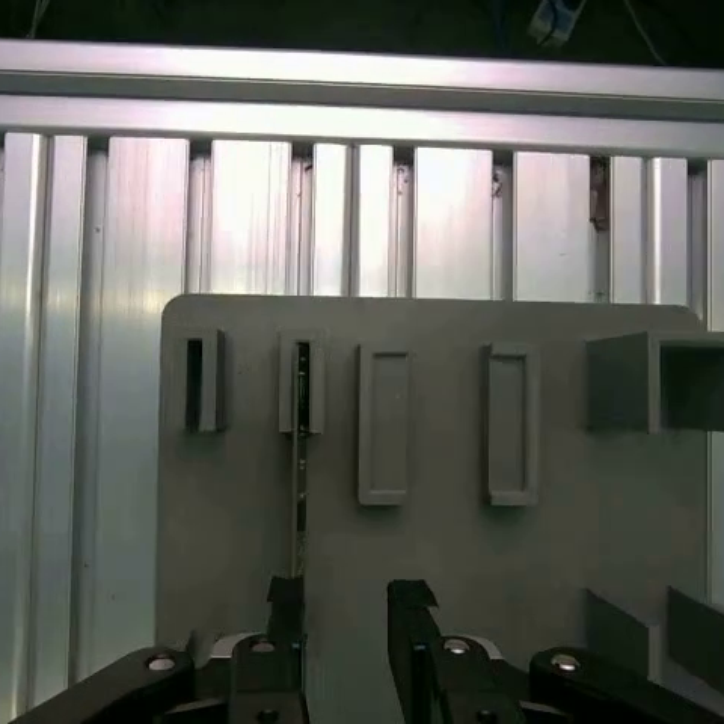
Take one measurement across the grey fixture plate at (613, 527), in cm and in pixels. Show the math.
Real size ≈ 20.7 cm
Opposite edges: (158, 507), (704, 517)
Size in the image = √((704 − 158)² + (517 − 507)²) = 546 px
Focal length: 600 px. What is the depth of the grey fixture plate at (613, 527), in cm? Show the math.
Depth = focal length × real size ÷ size in the image = 600 × 20.7 ÷ 546 = 22.7 cm
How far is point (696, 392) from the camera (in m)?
0.213
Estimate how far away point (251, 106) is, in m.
0.234
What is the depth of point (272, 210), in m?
0.233
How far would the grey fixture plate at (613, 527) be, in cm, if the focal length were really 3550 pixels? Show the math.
Depth = focal length × real size ÷ size in the image = 3550 × 20.7 ÷ 546 = 134.6 cm
